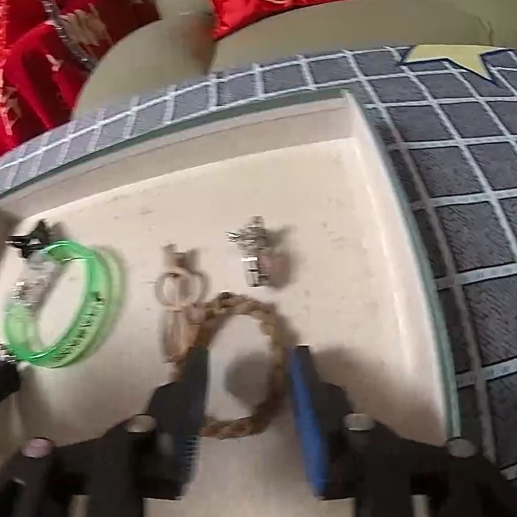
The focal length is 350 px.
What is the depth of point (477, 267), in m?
0.131
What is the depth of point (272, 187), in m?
0.181
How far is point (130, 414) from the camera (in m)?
0.139
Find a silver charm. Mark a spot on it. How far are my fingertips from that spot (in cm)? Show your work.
Where the fingertips would meet: pixel (249, 366), depth ≈ 12.9 cm
Silver charm: pixel (251, 238), depth ≈ 15.3 cm
Forward = object depth − fingertip depth = 15.3 − 12.9 = 2.4 cm
Right of the fingertips ≈ 0.1 cm
Down from the fingertips ≈ -5.1 cm
Straight-line distance = √(forward² + right² + down²) = √(2.4² + 0.1² + (-5.1)²) = 5.6 cm
